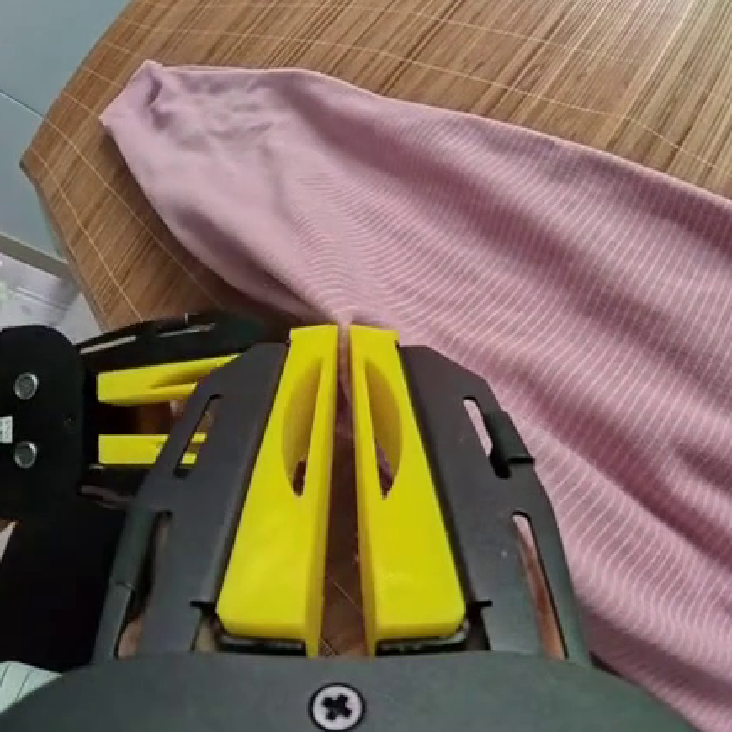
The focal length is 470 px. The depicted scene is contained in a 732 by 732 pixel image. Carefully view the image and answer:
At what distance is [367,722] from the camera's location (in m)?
0.045

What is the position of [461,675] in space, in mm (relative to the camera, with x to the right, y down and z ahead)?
(12, 38, 50)

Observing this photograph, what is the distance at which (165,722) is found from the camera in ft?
0.142

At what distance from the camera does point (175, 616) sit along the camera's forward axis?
0.201ft

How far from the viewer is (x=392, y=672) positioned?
0.051 meters

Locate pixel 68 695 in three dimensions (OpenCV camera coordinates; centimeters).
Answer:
(-3.7, 4.2, 4.4)

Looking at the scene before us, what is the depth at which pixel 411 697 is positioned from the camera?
0.157 feet

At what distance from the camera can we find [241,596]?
66 mm

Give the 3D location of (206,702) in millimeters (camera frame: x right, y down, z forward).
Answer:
(-19, 40, 46)

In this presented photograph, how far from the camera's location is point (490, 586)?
68mm

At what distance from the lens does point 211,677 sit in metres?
0.049

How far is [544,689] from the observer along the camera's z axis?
4.8cm
